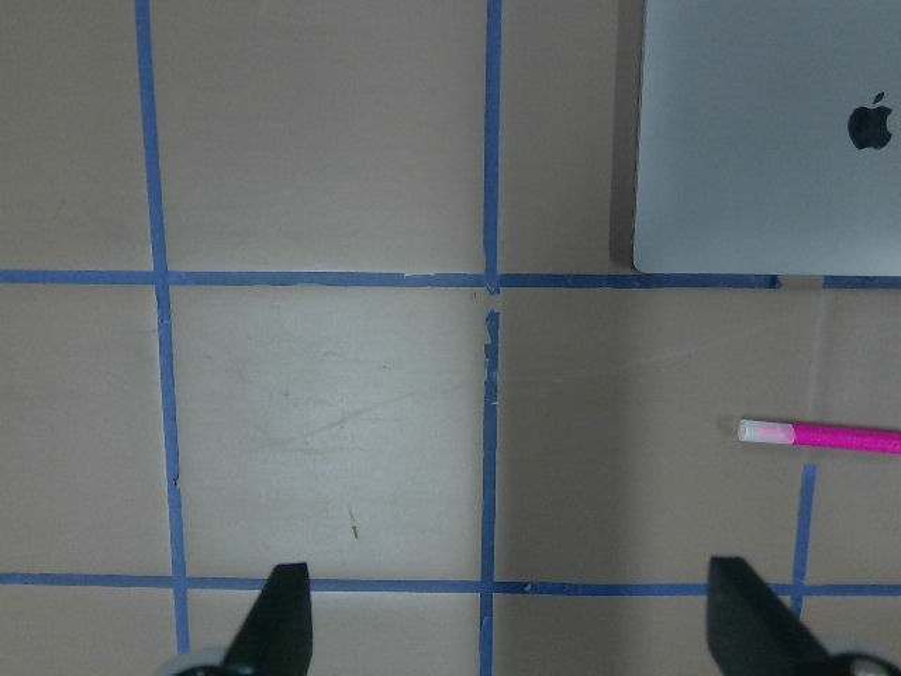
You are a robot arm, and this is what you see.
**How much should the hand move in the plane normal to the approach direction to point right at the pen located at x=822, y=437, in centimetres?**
right 25, down 5

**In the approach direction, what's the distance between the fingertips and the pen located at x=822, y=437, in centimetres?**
31

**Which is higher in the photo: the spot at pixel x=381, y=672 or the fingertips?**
the fingertips

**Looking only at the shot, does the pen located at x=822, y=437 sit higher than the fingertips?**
yes

